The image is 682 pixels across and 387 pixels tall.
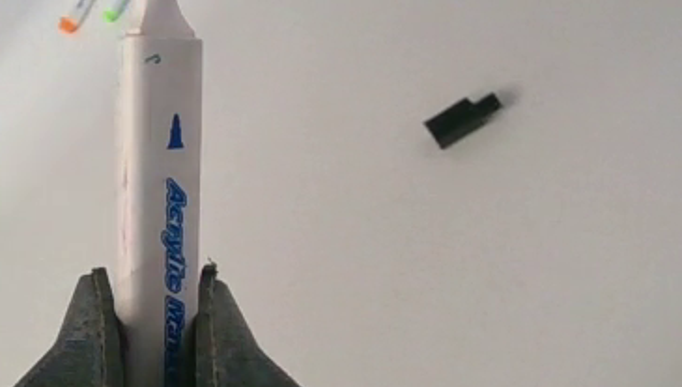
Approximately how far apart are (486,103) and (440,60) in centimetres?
4.0

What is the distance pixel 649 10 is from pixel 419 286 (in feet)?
0.517

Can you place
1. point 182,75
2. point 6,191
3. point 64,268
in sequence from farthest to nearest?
point 6,191 → point 64,268 → point 182,75

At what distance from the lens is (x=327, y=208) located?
0.408 meters

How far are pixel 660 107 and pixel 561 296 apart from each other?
0.296 ft

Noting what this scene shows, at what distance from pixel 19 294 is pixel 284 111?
196 millimetres

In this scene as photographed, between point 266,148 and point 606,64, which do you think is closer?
point 606,64

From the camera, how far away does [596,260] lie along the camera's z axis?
0.354 metres

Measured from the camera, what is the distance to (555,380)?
0.342 meters

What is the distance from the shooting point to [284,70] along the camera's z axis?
0.450 metres

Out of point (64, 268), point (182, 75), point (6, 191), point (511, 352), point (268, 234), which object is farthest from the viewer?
point (6, 191)

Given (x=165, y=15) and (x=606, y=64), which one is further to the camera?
(x=606, y=64)

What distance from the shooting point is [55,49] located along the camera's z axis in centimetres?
53.4

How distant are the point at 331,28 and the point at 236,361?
1.198ft

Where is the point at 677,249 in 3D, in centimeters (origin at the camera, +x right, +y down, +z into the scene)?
(12.8, 2.2, 34.6)

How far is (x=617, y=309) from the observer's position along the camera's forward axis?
13.57 inches

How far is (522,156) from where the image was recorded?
0.383m

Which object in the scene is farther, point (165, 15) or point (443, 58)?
point (443, 58)

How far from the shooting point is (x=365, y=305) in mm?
383

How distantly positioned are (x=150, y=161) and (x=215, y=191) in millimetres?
330

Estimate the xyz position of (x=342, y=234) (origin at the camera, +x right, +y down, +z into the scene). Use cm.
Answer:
(-0.1, 2.0, 40.0)

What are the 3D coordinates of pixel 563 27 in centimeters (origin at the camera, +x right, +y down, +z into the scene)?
(9.9, -7.6, 39.9)

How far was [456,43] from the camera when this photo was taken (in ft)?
1.369
